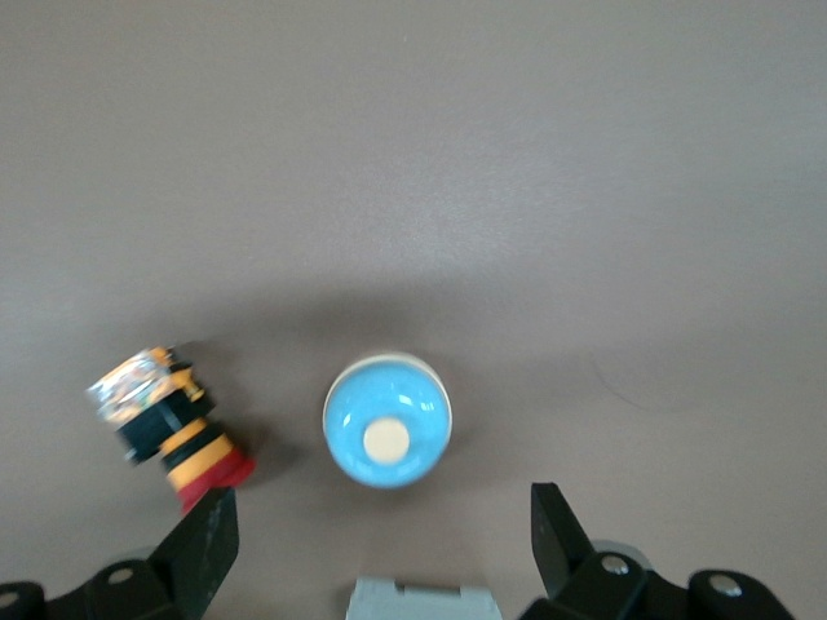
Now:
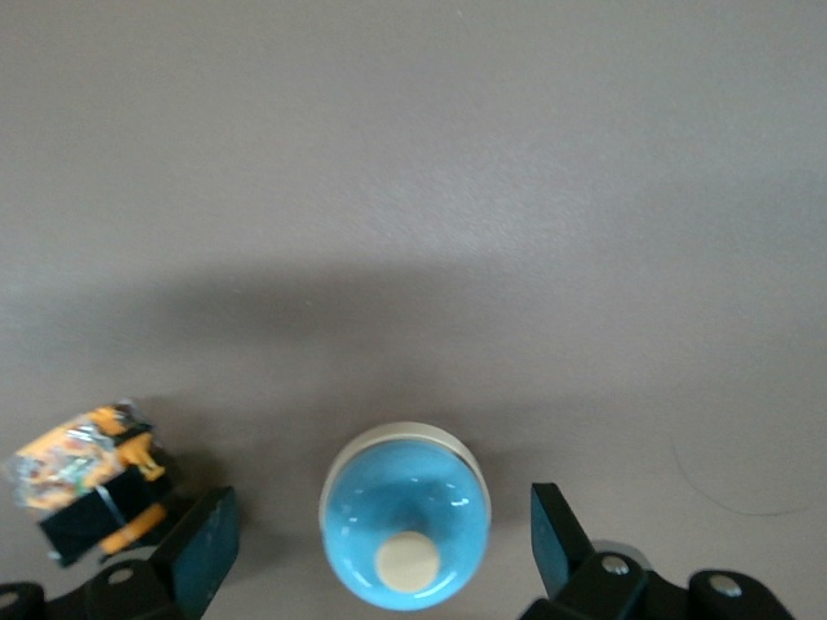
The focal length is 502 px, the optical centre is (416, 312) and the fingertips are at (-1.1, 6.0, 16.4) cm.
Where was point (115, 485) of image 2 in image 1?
[169, 400]
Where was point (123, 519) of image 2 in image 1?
[177, 426]
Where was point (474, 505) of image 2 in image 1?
[439, 409]
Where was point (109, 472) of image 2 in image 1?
[164, 391]
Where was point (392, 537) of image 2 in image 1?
[375, 421]
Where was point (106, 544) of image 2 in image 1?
[166, 445]
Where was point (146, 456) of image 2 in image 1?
[191, 382]
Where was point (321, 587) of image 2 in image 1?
[325, 483]
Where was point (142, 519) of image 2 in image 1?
[190, 427]
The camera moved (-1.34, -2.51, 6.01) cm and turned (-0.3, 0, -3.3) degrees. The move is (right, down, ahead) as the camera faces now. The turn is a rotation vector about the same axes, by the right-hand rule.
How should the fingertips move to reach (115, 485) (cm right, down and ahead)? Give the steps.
In image 1: (169, 400)
Lens distortion: small
Without the rotation = (169, 400) rotated by (0.3, 0, 3.3) degrees = (165, 383)
Parallax in y = 383 - 485 = -102 px
Pixels from centre = 383 - 312 = 71 px
Depth = (focal length * move down - pixels from centre * move ahead) / parallax = (502 * (-2.51) - 71 * 6.01) / (-102) = (-1260.02 - 426.71) / (-102) = -1686.73 / (-102) = 16.5 cm
Right of the camera: about -10.0 cm
Down from the camera: about 5.8 cm
Offset = (right, down, depth) - fingertips = (-10.0, 5.8, 16.5) - (-1.1, 6.0, 16.4) = (-8.9, -0.2, 0.1) cm
Between the fingers? no
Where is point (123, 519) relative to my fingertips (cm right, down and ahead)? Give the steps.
In image 1: (177, 426)
Lens distortion: small
Without the rotation = (177, 426) rotated by (0.3, 0, 3.3) degrees = (171, 409)
Parallax in y = 409 - 519 = -110 px
Pixels from centre = 409 - 312 = 97 px
Depth = (focal length * move down - pixels from centre * move ahead) / parallax = (502 * (-2.51) - 97 * 6.01) / (-110) = (-1260.02 - 582.97) / (-110) = -1842.99 / (-110) = 16.8 cm
Right of the camera: about -10.0 cm
Down from the camera: about 7.0 cm
Offset = (right, down, depth) - fingertips = (-10.0, 7.0, 16.8) - (-1.1, 6.0, 16.4) = (-8.9, 1.0, 0.4) cm
Between the fingers? no
